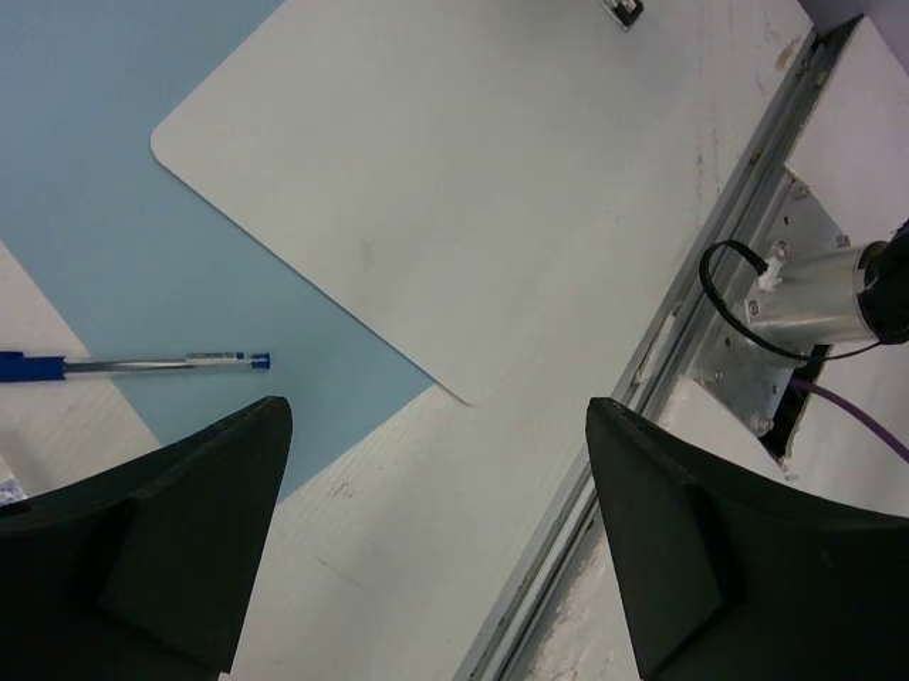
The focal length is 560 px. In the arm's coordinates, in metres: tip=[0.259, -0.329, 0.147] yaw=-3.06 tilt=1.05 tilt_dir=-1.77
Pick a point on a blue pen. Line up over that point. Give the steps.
Blue pen: pixel (17, 368)
Going straight down, the gripper lands at: (324, 406)
Offset right in the image ≈ -0.128 m
Offset up in the image ≈ 0.016 m
Image right, in the arm's axes = (cos(yaw), sin(yaw)) = (cos(-3.06), sin(-3.06)) = (-0.997, -0.082)
Image up, in the arm's axes = (-sin(yaw), cos(yaw)) = (0.082, -0.997)
Move = offset right · image right + offset up · image up = -0.128 · (-0.997, -0.082) + 0.016 · (0.082, -0.997) = (0.129, -0.005) m
Goal = tip + move = (0.259, -0.329) + (0.129, -0.005) = (0.388, -0.334) m
Distance to move = √(0.129² + (-0.005)²) = 0.129 m
Lined up to begin with (within 0.02 m)? 0.129 ≥ 0.02, so no
